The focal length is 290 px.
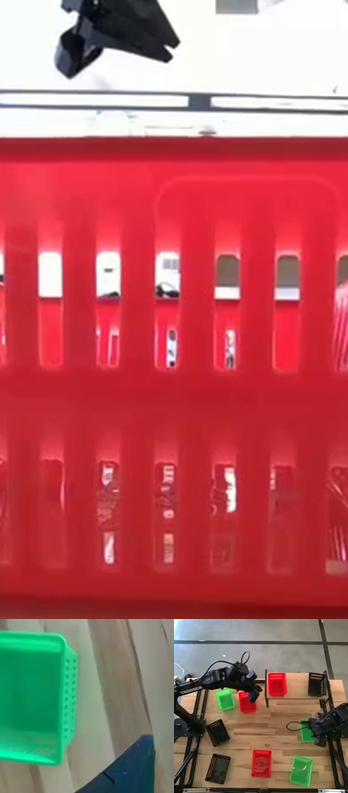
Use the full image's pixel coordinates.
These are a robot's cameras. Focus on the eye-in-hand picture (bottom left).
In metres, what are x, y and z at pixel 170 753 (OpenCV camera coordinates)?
(0.084, 0.048, 0.285)

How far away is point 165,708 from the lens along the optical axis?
0.282 metres

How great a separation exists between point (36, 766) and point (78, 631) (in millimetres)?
153

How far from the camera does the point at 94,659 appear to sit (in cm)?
30.4

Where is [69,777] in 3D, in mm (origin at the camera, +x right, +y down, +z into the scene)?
(-16, 76, 329)

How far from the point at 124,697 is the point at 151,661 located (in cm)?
4.6

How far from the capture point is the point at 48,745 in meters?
0.312

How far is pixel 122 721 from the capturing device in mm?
300

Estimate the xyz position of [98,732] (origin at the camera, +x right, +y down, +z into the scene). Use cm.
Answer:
(1.3, 2.7, 31.1)

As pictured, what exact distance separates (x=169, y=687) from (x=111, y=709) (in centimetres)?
6.4

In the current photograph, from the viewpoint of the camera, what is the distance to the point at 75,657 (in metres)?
0.300

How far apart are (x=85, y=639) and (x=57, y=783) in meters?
0.157

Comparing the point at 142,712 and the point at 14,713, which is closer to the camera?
the point at 142,712

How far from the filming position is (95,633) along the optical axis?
0.985 feet

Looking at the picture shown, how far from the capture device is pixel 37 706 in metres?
0.330

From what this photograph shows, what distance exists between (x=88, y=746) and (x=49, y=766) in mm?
51

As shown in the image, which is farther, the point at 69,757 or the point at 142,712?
the point at 69,757

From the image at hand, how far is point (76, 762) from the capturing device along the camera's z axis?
32.4 centimetres

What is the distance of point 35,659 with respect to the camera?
1.064 ft
